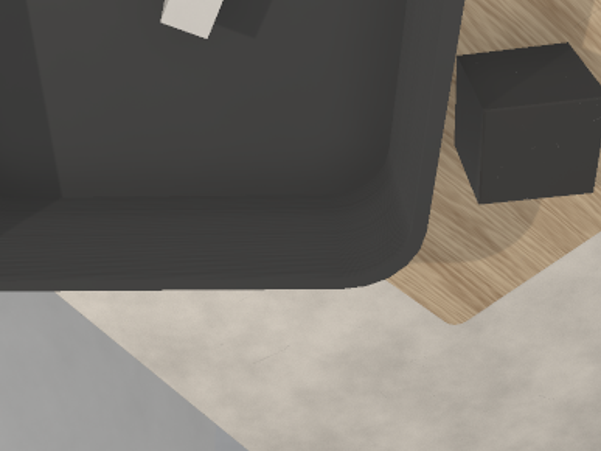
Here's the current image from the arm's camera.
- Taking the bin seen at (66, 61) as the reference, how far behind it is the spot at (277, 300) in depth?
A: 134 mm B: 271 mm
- A
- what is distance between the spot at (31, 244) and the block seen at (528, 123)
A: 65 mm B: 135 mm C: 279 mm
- C
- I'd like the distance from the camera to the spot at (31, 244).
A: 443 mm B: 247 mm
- A
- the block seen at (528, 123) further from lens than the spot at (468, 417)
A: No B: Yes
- A
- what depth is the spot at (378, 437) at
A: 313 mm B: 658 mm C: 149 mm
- B
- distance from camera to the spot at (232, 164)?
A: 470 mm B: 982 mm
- A
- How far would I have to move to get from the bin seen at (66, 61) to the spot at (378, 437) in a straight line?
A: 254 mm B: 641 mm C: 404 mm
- C
